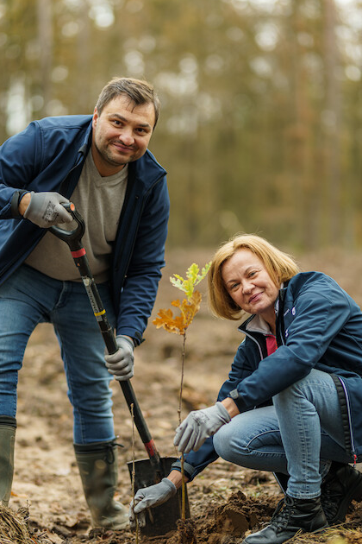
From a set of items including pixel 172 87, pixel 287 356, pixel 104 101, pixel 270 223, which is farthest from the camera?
pixel 270 223

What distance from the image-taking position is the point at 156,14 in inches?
775

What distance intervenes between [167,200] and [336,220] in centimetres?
1599

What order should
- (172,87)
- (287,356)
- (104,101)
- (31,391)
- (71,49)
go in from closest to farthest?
(287,356) → (104,101) → (31,391) → (71,49) → (172,87)

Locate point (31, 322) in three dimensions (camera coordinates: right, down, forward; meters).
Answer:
(-0.74, 0.25, 3.13)

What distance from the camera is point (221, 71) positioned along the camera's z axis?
74.4 ft

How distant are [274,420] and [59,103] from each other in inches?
630

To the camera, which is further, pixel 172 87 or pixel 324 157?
pixel 172 87

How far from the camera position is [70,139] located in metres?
3.03

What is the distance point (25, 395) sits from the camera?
19.5ft

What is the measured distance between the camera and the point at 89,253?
320cm

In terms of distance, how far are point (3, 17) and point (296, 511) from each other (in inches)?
451

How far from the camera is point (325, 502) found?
2.81 m

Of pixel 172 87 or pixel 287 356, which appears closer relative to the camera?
pixel 287 356

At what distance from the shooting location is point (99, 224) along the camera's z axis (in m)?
3.18

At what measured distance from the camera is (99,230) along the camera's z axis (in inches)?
125

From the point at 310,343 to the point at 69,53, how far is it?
1771 cm

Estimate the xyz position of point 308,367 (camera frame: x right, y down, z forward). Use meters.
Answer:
(0.50, 0.37, 2.47)

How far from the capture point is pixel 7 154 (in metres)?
2.93

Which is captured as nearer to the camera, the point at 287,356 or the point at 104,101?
the point at 287,356

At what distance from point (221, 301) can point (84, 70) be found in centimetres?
1418

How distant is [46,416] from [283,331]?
3360 millimetres

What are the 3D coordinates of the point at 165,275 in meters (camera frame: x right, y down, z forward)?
(-0.35, 0.09, 14.09)
